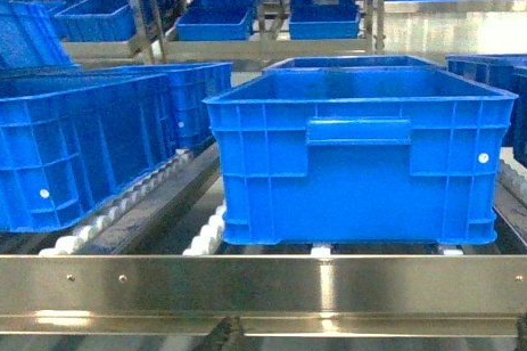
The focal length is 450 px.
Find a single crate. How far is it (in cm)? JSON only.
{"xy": [356, 153], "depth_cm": 46.2}
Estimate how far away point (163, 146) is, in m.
0.867
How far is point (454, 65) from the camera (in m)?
1.026
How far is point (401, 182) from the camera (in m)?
0.478
